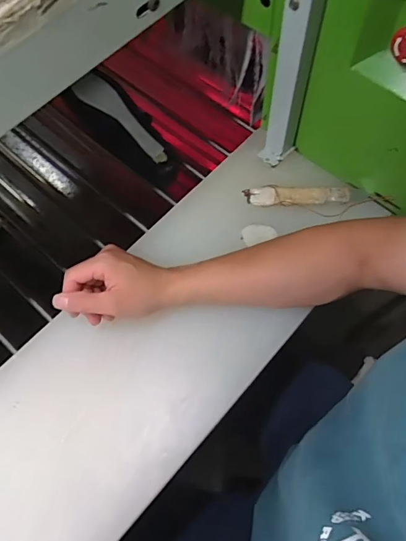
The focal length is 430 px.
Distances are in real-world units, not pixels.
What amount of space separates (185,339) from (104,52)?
0.33 metres

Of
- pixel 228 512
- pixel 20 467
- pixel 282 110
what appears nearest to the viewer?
pixel 20 467

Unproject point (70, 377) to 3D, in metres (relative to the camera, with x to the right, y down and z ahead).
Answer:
(-0.158, 0.128, 0.513)

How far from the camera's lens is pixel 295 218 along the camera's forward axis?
1.954ft

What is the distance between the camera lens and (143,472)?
1.598 feet

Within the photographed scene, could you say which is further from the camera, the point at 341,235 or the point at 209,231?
the point at 209,231

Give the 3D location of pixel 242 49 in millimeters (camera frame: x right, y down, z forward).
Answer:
(61, -338, 656)

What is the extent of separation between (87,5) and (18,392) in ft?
1.37

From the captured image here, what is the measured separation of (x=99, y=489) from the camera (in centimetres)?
47.9

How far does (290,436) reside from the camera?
2.300ft

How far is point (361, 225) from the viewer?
0.50 meters

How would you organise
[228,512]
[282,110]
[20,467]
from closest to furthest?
[20,467] → [282,110] → [228,512]

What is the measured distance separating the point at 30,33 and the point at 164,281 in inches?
10.84

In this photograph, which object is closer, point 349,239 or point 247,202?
point 349,239

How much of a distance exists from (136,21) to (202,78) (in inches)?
15.69

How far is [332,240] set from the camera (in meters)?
0.50

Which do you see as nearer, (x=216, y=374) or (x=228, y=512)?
(x=216, y=374)

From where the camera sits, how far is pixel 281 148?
63.0cm

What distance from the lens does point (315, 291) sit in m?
0.51

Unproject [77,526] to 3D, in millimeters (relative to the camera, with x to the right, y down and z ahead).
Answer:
(-135, 276, 463)

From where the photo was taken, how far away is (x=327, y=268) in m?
0.49

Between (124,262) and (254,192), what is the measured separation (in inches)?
8.62

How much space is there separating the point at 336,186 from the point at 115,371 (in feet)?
1.28
